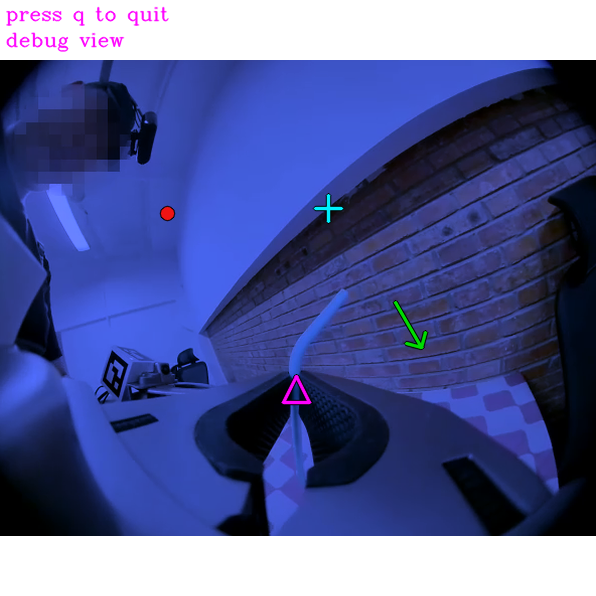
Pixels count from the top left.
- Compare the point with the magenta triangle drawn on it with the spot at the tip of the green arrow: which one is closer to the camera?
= point with the magenta triangle drawn on it
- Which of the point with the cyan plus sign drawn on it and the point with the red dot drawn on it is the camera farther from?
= point with the red dot drawn on it
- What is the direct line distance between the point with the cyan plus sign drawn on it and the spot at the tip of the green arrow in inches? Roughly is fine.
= 21
